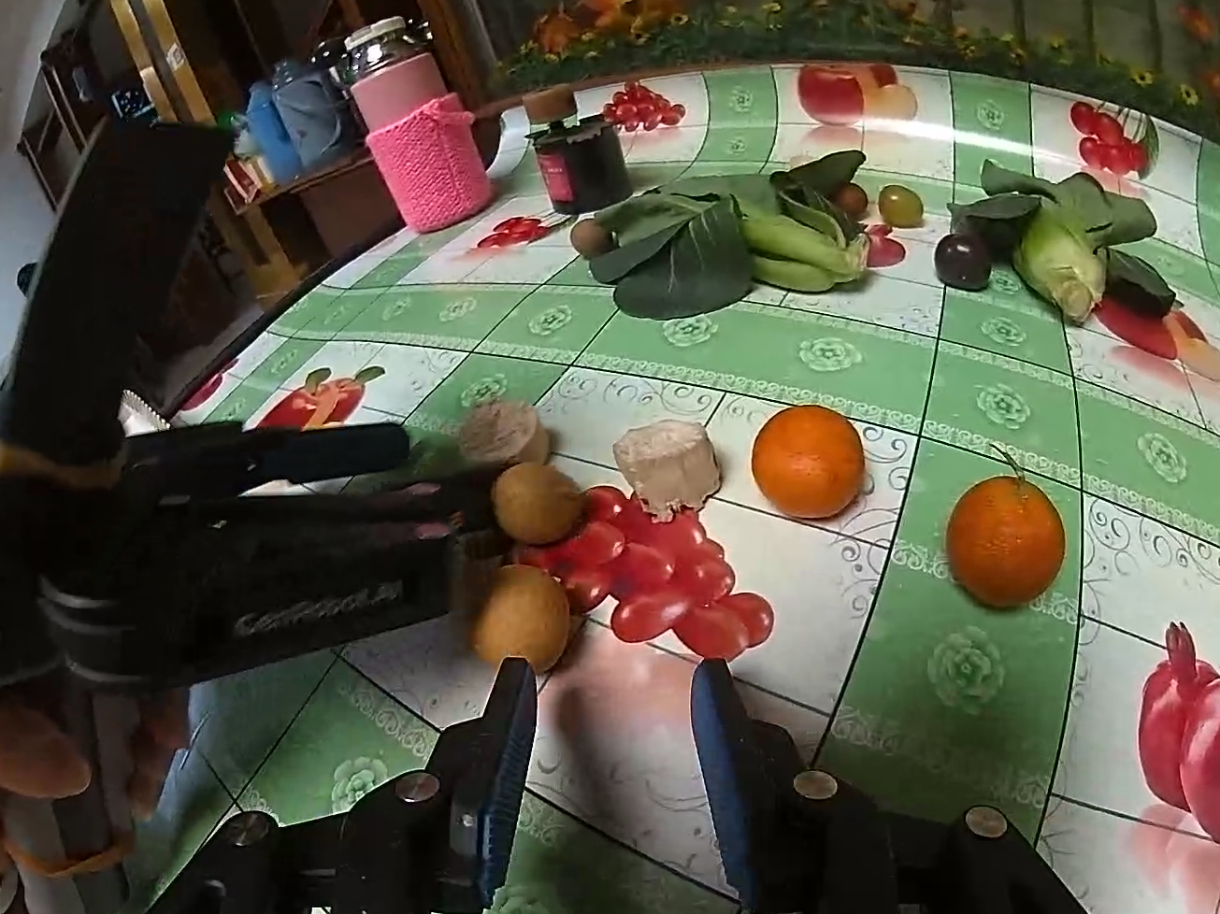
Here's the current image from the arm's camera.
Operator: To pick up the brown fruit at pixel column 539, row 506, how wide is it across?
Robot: The brown fruit at pixel column 539, row 506: about 25 millimeters.
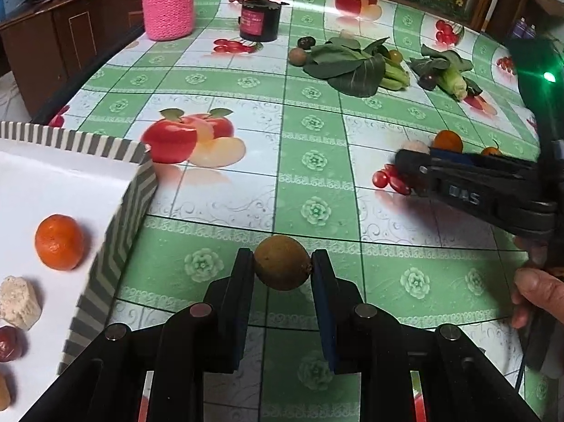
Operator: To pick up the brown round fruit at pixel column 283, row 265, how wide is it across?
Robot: The brown round fruit at pixel column 283, row 265: about 25 millimeters.
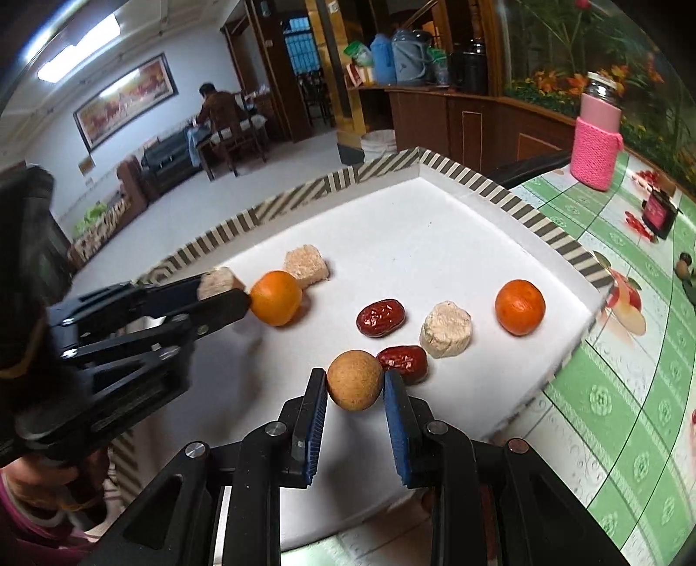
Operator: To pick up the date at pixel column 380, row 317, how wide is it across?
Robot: The date at pixel column 380, row 317: about 19 millimeters.
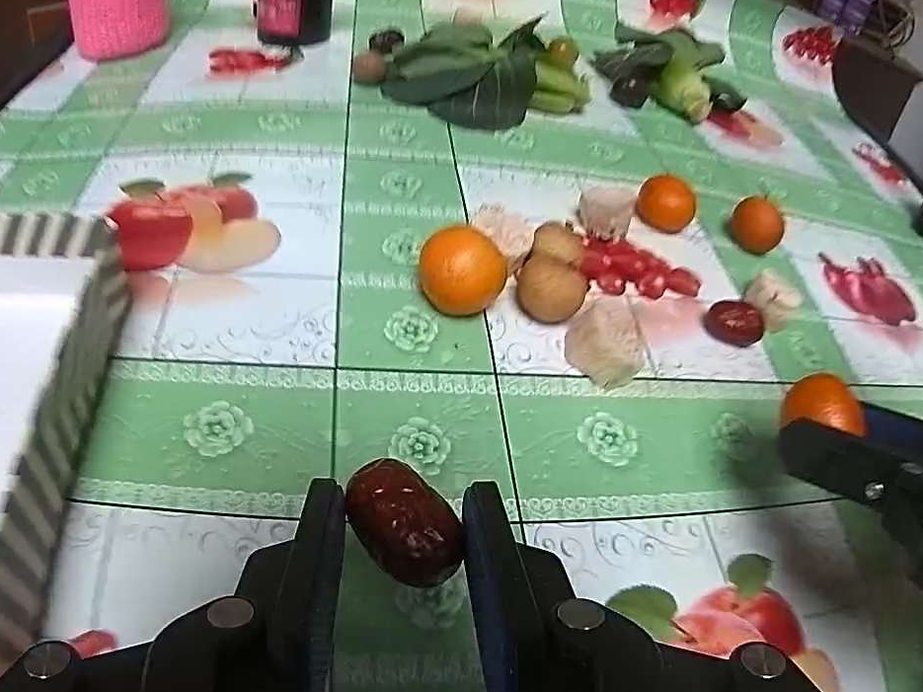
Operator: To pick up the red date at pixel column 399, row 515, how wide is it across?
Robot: The red date at pixel column 399, row 515: about 18 millimeters.
